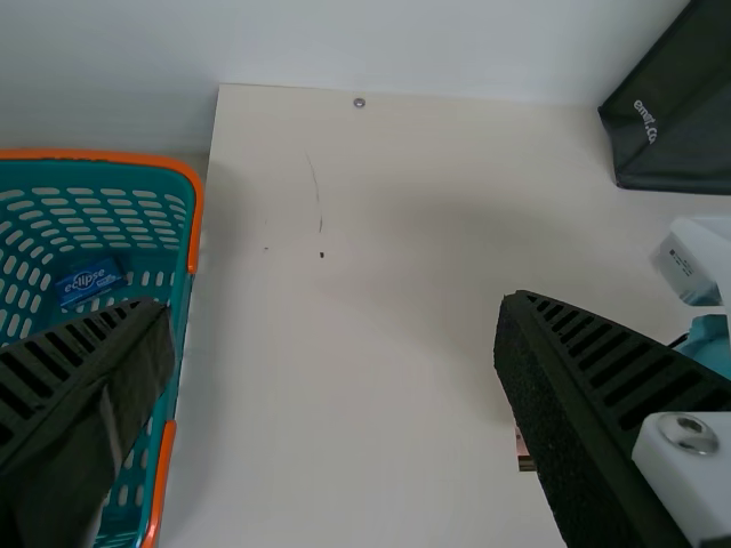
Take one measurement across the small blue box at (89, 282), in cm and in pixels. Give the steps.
Real span ≈ 3.8 cm
Edges: (83, 268), (95, 296)
Span in the image = √((95 - 83)² + (296 - 268)²) = 30 px
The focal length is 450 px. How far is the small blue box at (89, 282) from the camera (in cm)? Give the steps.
Distance from the camera = focal length · real span / span in the image = 450 · 3.8 / 30 = 57.0 cm
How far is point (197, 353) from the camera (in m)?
0.418
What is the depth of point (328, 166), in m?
0.516
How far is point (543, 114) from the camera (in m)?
0.605
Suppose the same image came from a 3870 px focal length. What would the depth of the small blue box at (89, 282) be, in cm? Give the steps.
Distance from the camera = focal length · real span / span in the image = 3870 · 3.8 / 30 = 490.2 cm
